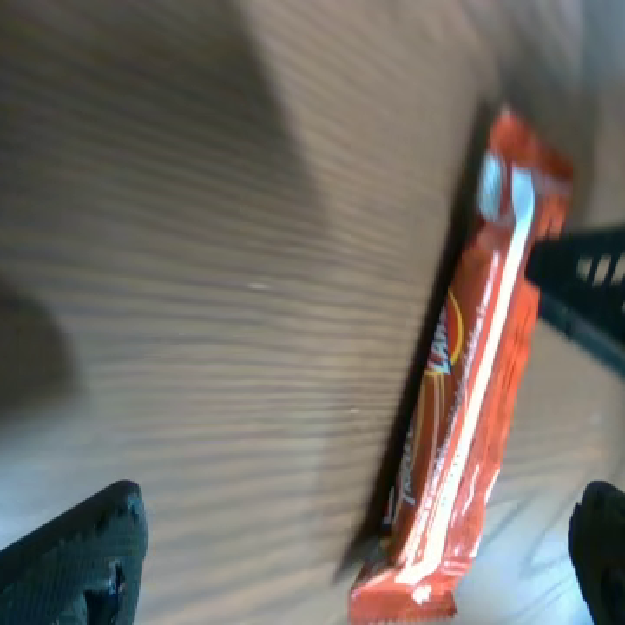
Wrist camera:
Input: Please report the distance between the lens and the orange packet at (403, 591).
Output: Looking through the camera, the orange packet is about 0.192 m away.
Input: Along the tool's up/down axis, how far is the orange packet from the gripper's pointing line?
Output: Relative to where the jaws point in the wrist view, the orange packet is 0.098 m down.
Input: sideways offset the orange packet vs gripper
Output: I need to move sideways to line up with the orange packet, and the move is 0.017 m to the right.
